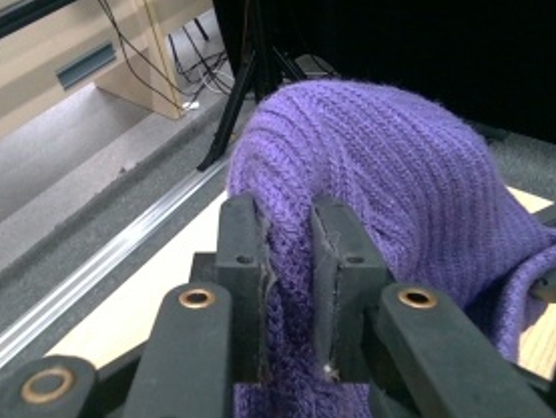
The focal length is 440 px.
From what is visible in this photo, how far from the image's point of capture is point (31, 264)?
49.24 inches

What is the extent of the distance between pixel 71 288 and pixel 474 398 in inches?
51.22

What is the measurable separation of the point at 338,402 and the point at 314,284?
27mm

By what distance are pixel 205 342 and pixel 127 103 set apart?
186.9 centimetres

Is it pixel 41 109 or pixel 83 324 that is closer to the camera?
pixel 83 324

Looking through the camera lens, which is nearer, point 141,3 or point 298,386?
point 298,386

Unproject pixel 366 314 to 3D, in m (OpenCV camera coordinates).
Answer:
(0.015, 0.019, 0.079)

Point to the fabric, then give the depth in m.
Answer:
(372,183), 0.125 m

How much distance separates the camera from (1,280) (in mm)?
1219

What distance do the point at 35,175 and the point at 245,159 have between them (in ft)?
5.421

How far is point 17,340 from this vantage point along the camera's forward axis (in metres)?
1.089

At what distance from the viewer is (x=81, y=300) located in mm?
1156

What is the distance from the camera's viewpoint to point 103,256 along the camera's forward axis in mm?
1249

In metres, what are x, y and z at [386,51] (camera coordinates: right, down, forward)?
(0.343, -0.505, 1.426)

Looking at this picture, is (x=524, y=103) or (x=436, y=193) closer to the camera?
(x=436, y=193)

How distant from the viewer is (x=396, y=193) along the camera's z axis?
0.424 ft

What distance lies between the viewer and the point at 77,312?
1.132 meters

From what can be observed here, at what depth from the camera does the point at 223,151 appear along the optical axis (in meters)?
1.452
